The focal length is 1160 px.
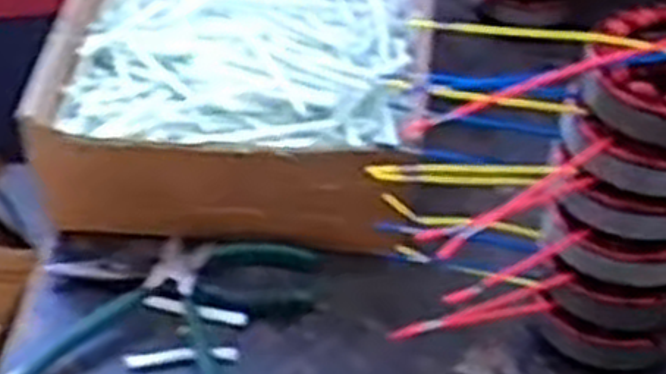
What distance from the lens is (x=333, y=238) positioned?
28.02 inches

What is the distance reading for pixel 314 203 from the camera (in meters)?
0.695

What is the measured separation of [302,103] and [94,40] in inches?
6.37

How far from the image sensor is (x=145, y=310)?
0.679m

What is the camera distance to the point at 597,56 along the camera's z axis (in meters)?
0.555

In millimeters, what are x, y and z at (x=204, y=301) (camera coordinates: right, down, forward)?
(-75, 67, 677)

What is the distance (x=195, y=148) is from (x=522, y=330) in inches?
8.43

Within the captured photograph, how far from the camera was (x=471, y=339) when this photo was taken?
0.669 meters

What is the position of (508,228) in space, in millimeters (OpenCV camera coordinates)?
(96, 22, 640)

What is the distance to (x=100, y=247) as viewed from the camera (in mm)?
711

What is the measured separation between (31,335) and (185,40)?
0.718 ft

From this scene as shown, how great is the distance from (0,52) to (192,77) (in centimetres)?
41.9

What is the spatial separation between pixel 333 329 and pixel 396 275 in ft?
0.166

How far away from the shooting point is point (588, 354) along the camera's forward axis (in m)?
0.651

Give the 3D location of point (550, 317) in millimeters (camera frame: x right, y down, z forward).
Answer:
(122, 73, 653)

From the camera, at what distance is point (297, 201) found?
697mm

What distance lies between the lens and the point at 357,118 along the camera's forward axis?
714 mm

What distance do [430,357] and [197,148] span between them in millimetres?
179
